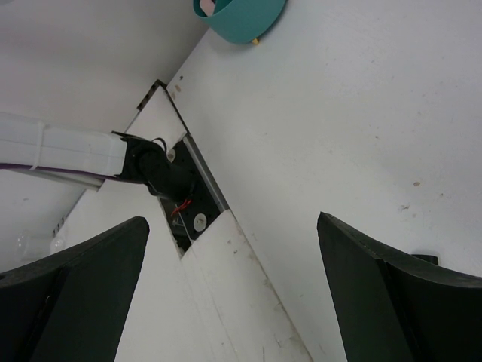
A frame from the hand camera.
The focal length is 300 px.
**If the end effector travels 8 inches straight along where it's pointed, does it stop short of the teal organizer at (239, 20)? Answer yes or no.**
yes

